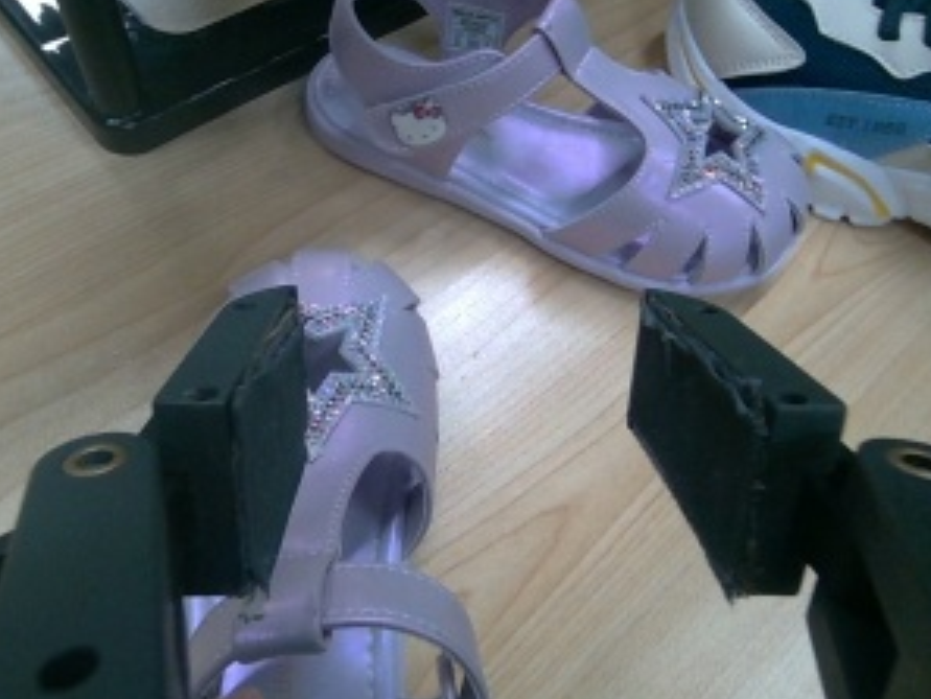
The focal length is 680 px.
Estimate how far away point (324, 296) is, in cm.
17.2
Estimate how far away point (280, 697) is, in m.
0.156
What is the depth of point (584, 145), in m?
0.244
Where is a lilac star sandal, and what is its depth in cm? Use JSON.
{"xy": [650, 186], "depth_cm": 20.7}
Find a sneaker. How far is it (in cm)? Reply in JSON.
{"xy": [916, 73], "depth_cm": 22.8}
